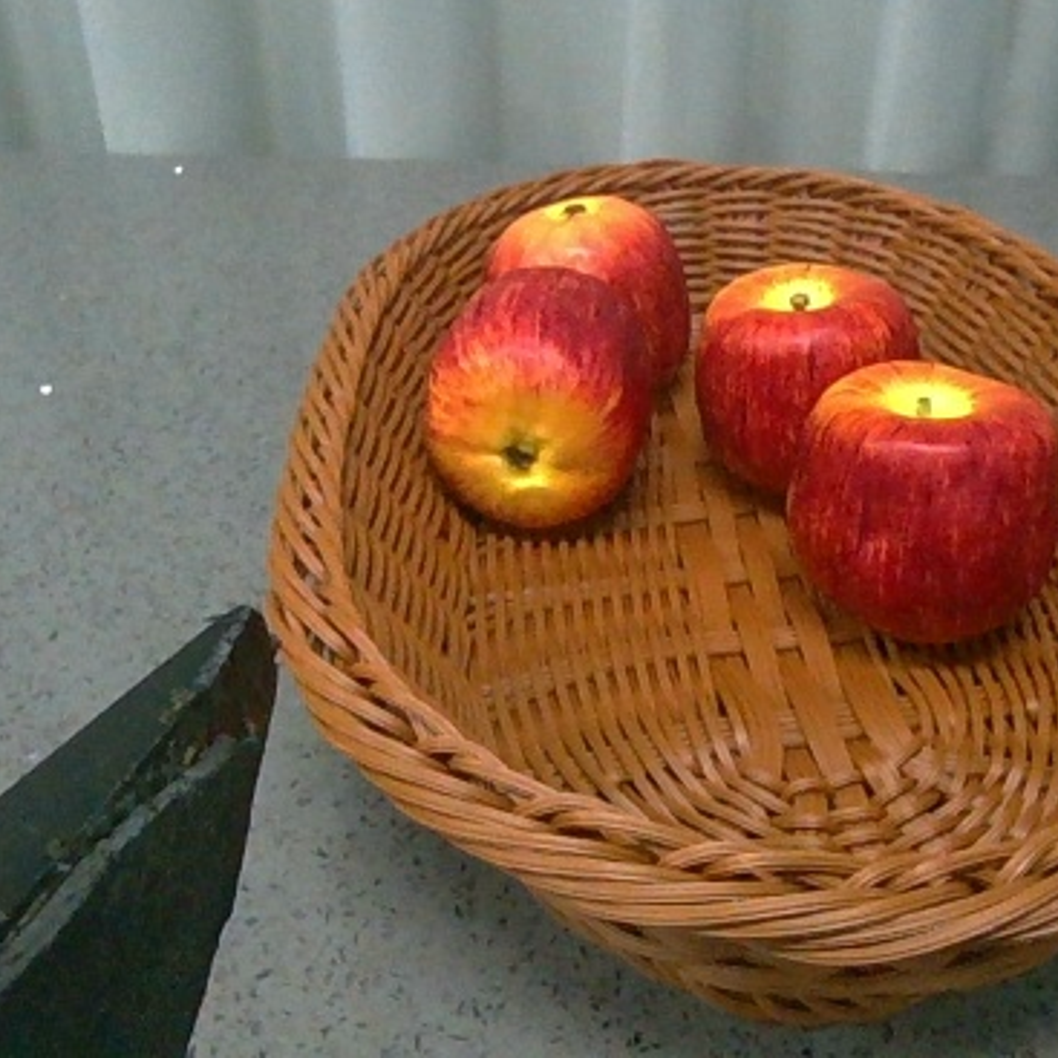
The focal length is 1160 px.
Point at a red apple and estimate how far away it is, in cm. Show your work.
Pixel: (926, 497)
Edge pixels: (890, 635), (963, 374)
Size in pixels = sqrt((963 - 890)^2 + (635 - 374)^2) = 271 px
True size: about 6.8 cm
Depth = focal length * true size / size in pixels = 1160 * 6.8 / 271 = 29.1 cm
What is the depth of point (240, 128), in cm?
69.4
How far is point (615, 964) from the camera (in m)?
0.234
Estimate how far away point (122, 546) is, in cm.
35.2
